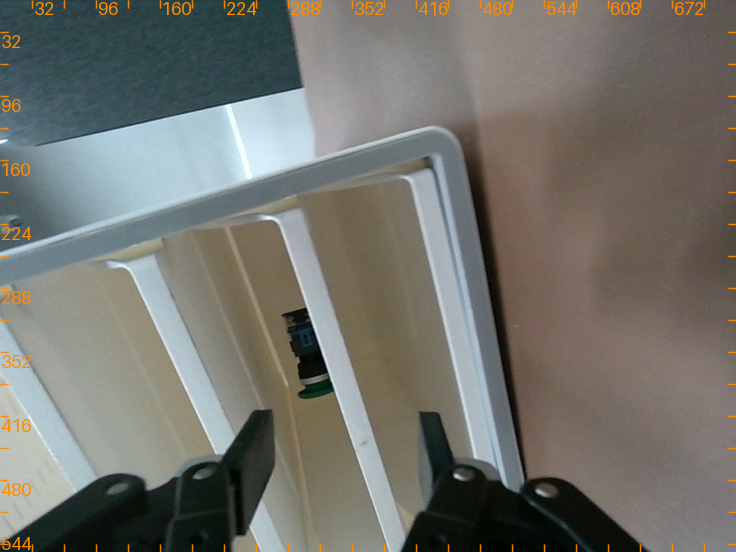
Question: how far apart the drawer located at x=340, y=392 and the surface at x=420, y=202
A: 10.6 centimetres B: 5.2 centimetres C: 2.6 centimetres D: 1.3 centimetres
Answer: A

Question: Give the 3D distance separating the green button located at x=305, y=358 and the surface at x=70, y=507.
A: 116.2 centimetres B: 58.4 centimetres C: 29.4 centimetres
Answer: C

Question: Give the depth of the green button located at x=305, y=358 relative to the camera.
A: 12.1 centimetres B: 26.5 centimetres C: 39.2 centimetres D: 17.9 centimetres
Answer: C

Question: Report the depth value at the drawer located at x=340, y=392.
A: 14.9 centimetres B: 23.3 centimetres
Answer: B

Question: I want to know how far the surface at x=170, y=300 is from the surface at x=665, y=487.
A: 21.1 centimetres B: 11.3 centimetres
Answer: A

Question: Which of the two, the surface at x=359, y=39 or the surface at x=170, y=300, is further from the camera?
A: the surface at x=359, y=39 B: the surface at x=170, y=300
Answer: A

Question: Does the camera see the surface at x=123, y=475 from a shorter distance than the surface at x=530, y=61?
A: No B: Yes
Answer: B

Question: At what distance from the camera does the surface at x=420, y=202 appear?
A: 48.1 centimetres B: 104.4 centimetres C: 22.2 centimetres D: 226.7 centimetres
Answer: C

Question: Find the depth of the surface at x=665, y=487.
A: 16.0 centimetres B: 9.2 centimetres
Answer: A

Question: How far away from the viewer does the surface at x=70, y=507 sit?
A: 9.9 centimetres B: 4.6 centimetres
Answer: A

